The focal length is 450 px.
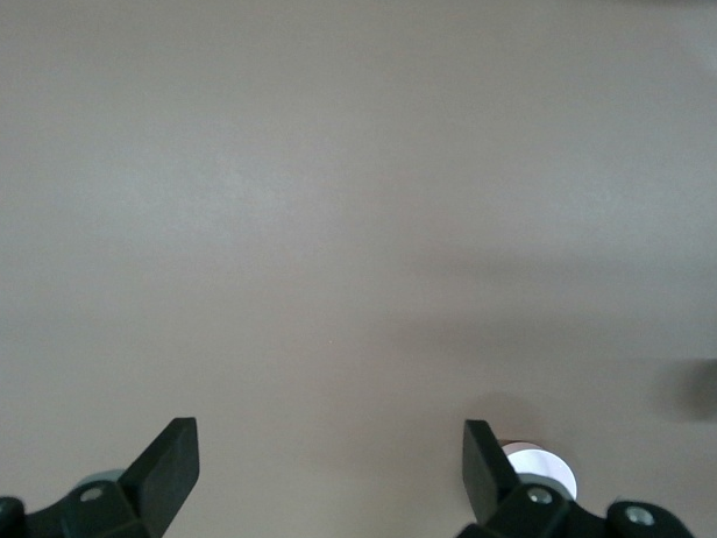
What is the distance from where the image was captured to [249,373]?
2.010 feet

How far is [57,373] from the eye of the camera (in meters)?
0.617

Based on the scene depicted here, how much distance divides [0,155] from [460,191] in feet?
1.975

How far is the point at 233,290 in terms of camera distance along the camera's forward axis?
1.974 ft

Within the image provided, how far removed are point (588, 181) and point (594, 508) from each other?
454 mm

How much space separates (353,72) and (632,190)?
1.276 feet

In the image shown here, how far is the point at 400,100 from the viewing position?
1.881ft

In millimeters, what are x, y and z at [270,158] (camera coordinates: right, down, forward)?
(-113, -142, 584)

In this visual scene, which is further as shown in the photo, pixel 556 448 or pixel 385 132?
pixel 556 448

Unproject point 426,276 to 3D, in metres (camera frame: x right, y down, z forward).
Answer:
(0.090, 0.010, 0.595)

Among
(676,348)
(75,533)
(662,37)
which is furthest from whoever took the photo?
(676,348)

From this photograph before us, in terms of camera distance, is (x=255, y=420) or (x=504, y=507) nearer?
(x=504, y=507)

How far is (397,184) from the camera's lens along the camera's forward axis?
0.584 m

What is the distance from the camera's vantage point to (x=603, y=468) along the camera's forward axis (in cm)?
61.8

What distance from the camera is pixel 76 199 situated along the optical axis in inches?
23.33

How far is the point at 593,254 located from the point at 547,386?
0.610 ft

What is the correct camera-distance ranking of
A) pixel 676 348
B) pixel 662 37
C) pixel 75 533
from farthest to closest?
pixel 676 348, pixel 662 37, pixel 75 533

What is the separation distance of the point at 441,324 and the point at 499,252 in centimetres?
12.2

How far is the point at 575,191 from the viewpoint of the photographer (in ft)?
1.906

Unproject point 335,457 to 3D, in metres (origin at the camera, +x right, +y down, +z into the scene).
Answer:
(-0.032, 0.262, 0.623)

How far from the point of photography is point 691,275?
58.9cm

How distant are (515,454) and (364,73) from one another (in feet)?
1.752
